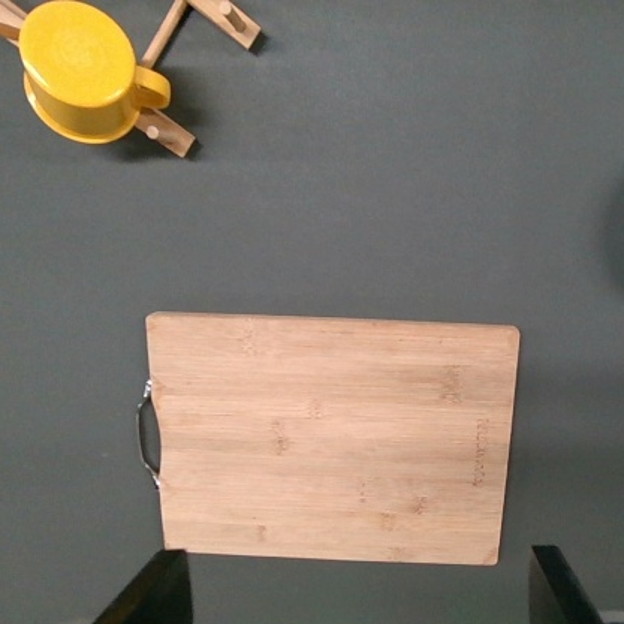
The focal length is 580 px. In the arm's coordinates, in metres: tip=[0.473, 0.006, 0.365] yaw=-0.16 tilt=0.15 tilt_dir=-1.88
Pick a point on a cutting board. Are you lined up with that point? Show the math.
Cutting board: at (322, 437)
Spot straight below the gripper: (395, 340)
Gap right in the image ≈ -0.070 m
Gap up in the image ≈ -0.090 m
Image right, in the arm's axes = (cos(yaw), sin(yaw)) = (cos(-0.16), sin(-0.16)) = (0.987, -0.159)
Image up, in the arm's axes = (-sin(yaw), cos(yaw)) = (0.159, 0.987)
Move = gap right · image right + gap up · image up = -0.070 · (0.987, -0.159) + (-0.090) · (0.159, 0.987) = (-0.083, -0.078) m
Target = tip + move = (0.473, 0.006) + (-0.083, -0.078) = (0.390, -0.072) m
Distance to move = √((-0.083)² + (-0.078)²) = 0.114 m
Lined up (within 0.02 m)? 0.114 ≥ 0.02, so no
